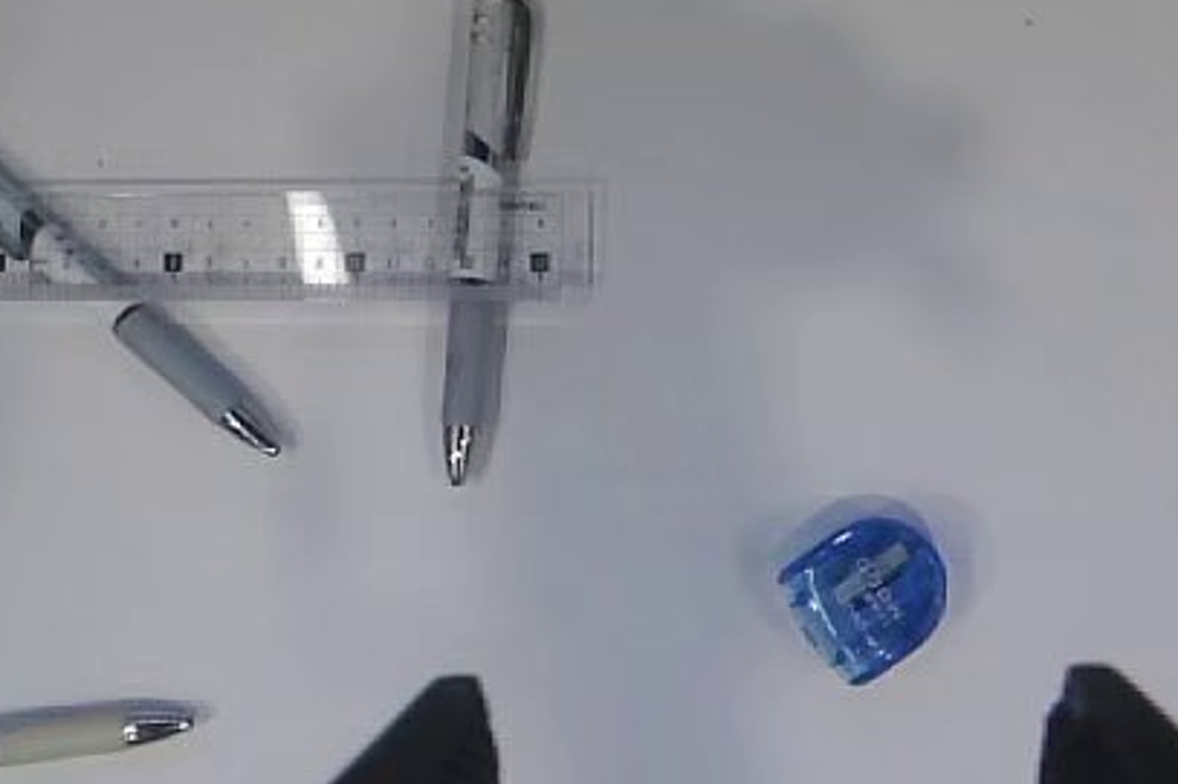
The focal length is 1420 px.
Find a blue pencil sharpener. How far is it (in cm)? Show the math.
Position in the image: (866, 597)
Edge pixels: (809, 635), (936, 550)
Apparent span = √((936 - 809)² + (635 - 550)²) = 153 px
Real span ≈ 3.9 cm
Distance = focal length · real span / apparent span = 1420 · 3.9 / 153 = 36.2 cm
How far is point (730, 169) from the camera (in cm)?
38.7
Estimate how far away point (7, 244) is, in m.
0.393
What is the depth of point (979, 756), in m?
0.373
